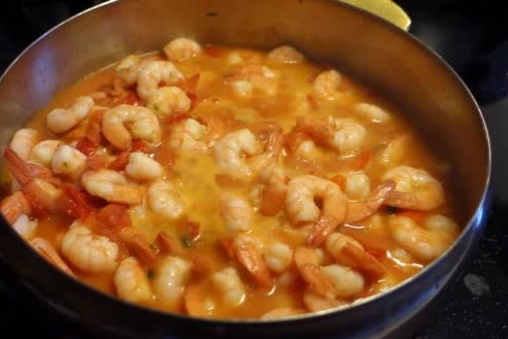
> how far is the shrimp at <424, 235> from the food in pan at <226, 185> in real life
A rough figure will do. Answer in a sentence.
The shrimp at <424, 235> lies at a distance from the food in pan at <226, 185> of about 12 cm.
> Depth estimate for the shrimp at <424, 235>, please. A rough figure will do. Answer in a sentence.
Measured from the camera, the shrimp at <424, 235> is 54 cm away.
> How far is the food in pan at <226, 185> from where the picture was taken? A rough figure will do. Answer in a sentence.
The distance from the camera to the food in pan at <226, 185> is 57 cm.
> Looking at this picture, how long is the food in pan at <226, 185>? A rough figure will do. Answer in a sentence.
At full length, the food in pan at <226, 185> measures close to 27 cm.
